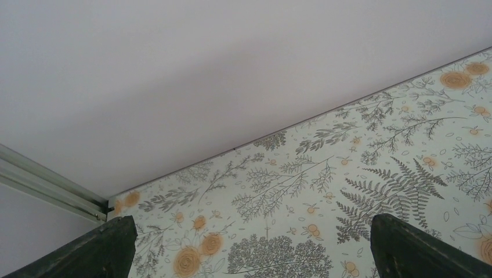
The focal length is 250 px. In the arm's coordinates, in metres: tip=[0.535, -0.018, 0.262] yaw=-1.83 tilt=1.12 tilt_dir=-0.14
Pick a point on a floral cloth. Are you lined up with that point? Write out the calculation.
Floral cloth: pixel (377, 186)
Where the gripper would land if lowered straight down: below the image
Gap right in the image ≈ 0.112 m
Gap up in the image ≈ 0.125 m
Image right, in the arm's axes = (cos(yaw), sin(yaw)) = (cos(-1.83), sin(-1.83)) = (-0.256, -0.967)
Image up, in the arm's axes = (-sin(yaw), cos(yaw)) = (0.967, -0.256)
Move = gap right * image right + gap up * image up = 0.112 * (-0.256, -0.967) + 0.125 * (0.967, -0.256) = (0.092, -0.140) m
New position = tip + move = (0.535, -0.018) + (0.092, -0.140) = (0.627, -0.158) m
Distance to move = sqrt(0.092^2 + (-0.140)^2) = 0.168 m
Lined up (within 0.02 m)? 0.168 >= 0.02, so no
